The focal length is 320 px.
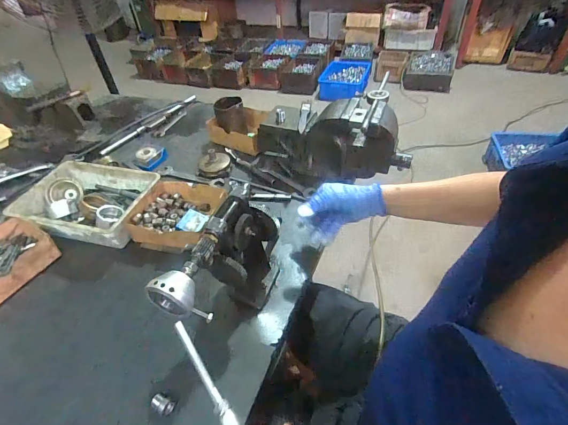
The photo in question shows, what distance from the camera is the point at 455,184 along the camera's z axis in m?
0.469

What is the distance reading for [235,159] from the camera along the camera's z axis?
79.9cm

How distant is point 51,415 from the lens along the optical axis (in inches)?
16.36

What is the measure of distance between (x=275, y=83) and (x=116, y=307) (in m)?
2.441

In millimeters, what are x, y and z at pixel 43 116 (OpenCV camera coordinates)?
(-632, -253, 852)

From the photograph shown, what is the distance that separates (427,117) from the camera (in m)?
2.226

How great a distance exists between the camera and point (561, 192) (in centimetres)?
19.7

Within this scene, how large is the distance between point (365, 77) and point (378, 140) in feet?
6.863

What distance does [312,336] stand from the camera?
604 mm

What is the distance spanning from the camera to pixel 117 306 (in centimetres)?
54.6

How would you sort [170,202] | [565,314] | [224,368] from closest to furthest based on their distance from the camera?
1. [565,314]
2. [224,368]
3. [170,202]

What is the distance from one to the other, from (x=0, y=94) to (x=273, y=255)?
2.887 ft

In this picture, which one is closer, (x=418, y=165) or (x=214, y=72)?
(x=418, y=165)

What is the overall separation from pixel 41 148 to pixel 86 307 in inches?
22.83

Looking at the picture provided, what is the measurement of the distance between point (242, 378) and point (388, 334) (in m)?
0.290

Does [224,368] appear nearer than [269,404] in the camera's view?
Yes

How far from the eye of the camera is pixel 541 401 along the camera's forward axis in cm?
15.0

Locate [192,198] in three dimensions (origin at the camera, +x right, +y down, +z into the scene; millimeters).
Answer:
(-194, -30, 687)

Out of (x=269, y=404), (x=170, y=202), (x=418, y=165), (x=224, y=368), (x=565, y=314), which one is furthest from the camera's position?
(x=418, y=165)

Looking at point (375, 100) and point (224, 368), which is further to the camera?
point (375, 100)

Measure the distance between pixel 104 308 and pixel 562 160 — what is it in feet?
2.028

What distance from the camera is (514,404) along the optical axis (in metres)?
0.153

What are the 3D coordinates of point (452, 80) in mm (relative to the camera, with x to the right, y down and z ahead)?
(1256, -985, 2417)
